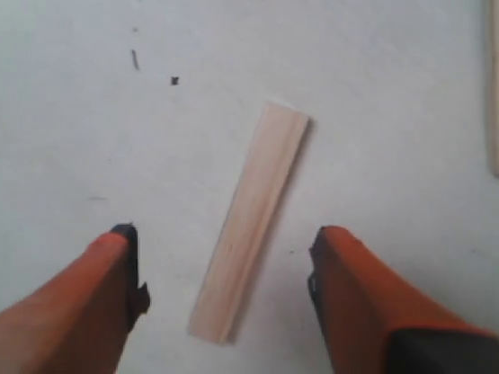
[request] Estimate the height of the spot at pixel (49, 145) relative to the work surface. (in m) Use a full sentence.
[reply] Relative to the work surface, the height of the spot at pixel (49, 145) is 0.000 m.
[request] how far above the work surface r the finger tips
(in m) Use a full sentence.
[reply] To bring its tips level with the work surface, the hand must descend 0.073 m.
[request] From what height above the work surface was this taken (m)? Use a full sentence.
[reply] The lens's height over the work surface is 0.185 m.
